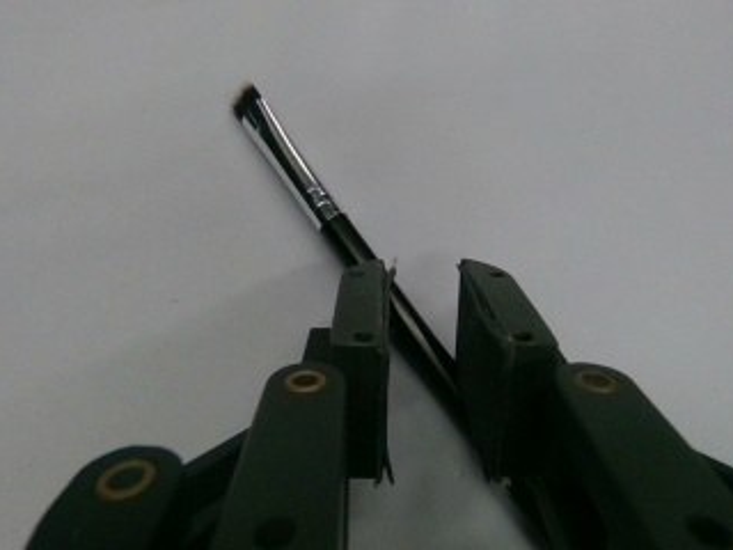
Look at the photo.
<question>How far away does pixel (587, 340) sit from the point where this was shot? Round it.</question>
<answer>12 cm from the camera.</answer>
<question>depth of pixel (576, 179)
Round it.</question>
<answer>About 14 cm from the camera.</answer>
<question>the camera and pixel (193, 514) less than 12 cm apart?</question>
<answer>yes</answer>
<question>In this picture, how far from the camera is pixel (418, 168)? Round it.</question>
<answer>The camera is 13 cm from pixel (418, 168).</answer>
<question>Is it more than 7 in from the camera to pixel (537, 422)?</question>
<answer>no</answer>
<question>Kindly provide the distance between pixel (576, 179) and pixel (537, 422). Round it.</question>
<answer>Somewhere around 9 cm.</answer>
